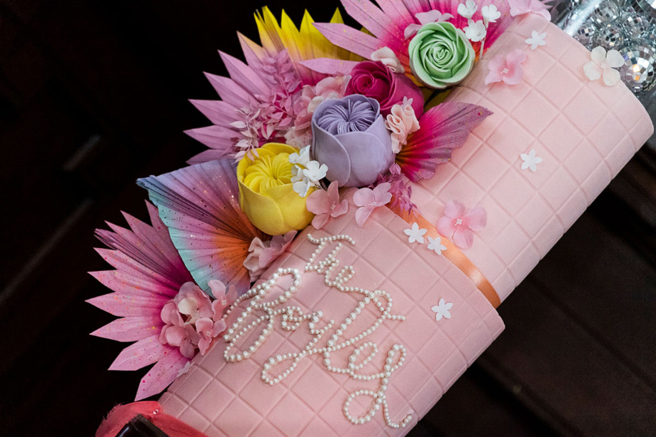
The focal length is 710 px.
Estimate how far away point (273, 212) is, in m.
0.558
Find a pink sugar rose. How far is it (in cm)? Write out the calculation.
Position in the image: (384, 86)
Opposite edges: (350, 73), (423, 103)
Span in pixels = sqrt((423 - 350)^2 + (103 - 73)^2) = 79 px
Physical span ≈ 6.4 cm
Distance = focal length * physical span / span in pixels = 710 * 6.4 / 79 = 57.5 cm
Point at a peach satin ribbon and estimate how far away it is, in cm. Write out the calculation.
Position in the image: (454, 256)
Opposite edges: (388, 207), (500, 301)
Span in pixels = sqrt((500 - 388)^2 + (301 - 207)^2) = 146 px
Physical span ≈ 11.3 cm
Distance = focal length * physical span / span in pixels = 710 * 11.3 / 146 = 55.0 cm
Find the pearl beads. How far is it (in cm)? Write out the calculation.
Position in the image: (313, 322)
Opposite edges: (250, 289), (412, 416)
Span in pixels = sqrt((412 - 250)^2 + (416 - 289)^2) = 206 px
Physical span ≈ 15.6 cm
Distance = focal length * physical span / span in pixels = 710 * 15.6 / 206 = 53.8 cm
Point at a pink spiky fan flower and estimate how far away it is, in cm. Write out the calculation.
Position in the image: (155, 303)
Opposite edges: (128, 214), (176, 376)
Span in pixels = sqrt((176 - 128)^2 + (376 - 214)^2) = 169 px
Physical span ≈ 13.8 cm
Distance = focal length * physical span / span in pixels = 710 * 13.8 / 169 = 58.0 cm
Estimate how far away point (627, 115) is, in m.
0.578
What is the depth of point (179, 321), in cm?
57.4
